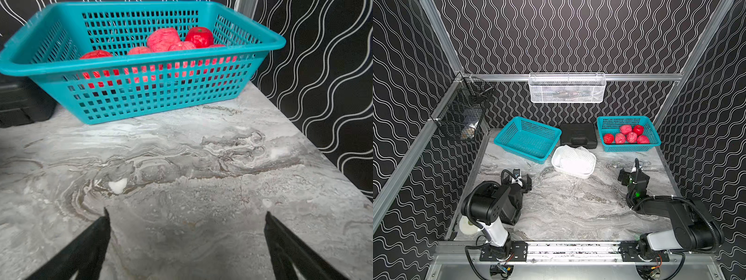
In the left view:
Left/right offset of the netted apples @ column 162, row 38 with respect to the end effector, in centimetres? Left by 5.6 cm
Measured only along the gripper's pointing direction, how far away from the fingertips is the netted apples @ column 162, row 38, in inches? 12.1 in
